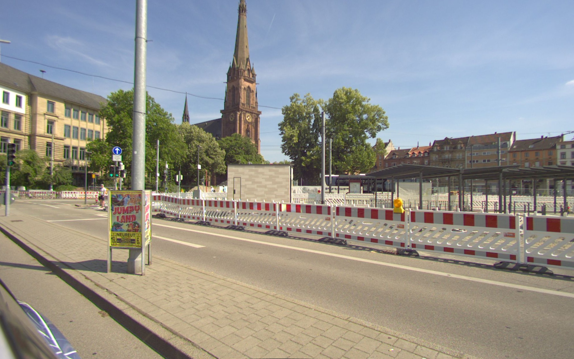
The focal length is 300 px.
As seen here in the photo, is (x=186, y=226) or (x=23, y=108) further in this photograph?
(x=23, y=108)

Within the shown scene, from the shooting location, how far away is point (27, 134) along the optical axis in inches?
2270

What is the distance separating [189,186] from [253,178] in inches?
2264

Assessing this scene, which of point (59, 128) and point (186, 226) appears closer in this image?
point (186, 226)

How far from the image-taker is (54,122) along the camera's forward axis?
200 ft

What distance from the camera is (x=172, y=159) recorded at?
197ft

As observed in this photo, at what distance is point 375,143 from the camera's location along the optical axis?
57880 millimetres

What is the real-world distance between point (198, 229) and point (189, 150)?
5649cm

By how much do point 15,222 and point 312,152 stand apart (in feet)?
153

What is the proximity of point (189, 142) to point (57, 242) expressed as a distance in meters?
64.5

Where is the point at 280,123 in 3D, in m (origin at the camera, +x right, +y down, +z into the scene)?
(-0.45, -11.96, 66.21)

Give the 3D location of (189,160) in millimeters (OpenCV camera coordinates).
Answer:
(-22655, -4203, 72682)

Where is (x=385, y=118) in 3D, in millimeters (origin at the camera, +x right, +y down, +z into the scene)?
(18832, -10562, 54446)

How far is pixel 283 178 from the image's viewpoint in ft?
56.5

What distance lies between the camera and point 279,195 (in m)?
17.2

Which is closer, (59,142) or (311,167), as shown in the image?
(311,167)

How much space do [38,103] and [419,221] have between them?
73.7m

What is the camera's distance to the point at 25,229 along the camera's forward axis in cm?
972

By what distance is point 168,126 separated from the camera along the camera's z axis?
5926 centimetres

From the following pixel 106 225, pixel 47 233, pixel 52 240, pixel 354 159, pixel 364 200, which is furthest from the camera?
pixel 354 159

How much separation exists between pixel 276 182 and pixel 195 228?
6.70 metres

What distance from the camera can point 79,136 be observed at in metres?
66.7

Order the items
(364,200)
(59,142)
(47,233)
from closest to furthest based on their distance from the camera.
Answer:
(47,233) < (364,200) < (59,142)
